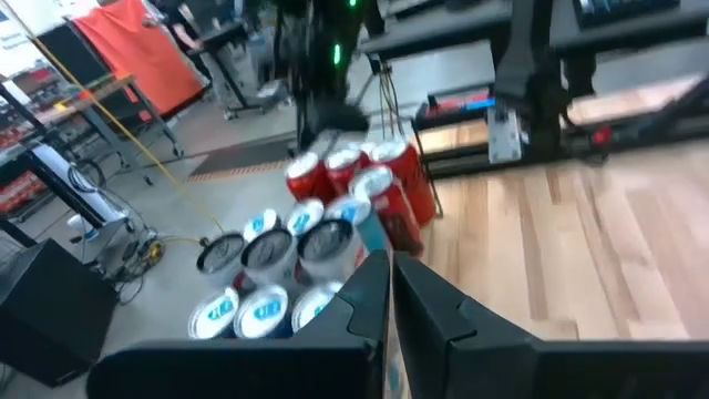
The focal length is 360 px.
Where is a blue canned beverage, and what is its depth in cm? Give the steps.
Pixel: (350, 208)
Endpoints: (337, 199), (389, 244)
Size in the image = √((389 - 337)² + (244 - 199)²) = 69 px
Physical size ≈ 7.3 cm
Distance from the camera = focal length · physical size / size in the image = 360 · 7.3 / 69 = 38.1 cm
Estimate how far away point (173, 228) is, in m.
2.829
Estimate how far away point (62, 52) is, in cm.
380.2
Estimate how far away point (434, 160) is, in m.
0.673
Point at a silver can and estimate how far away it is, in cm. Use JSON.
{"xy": [215, 310], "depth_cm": 32.6}
